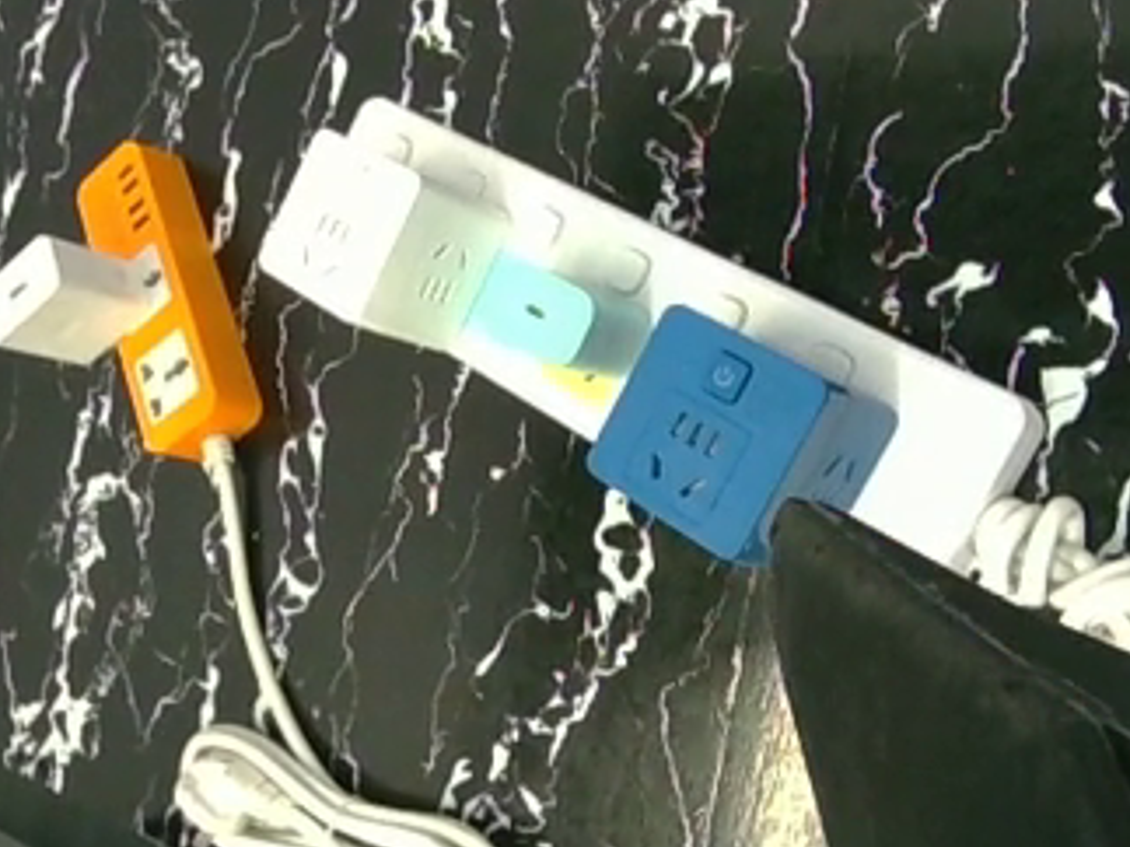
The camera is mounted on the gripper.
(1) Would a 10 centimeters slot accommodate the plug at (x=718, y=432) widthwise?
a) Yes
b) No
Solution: a
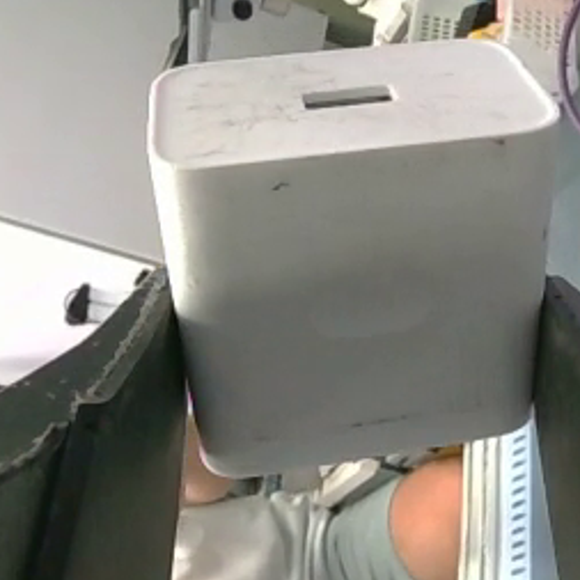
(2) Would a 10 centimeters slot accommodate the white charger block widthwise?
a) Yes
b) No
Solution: a
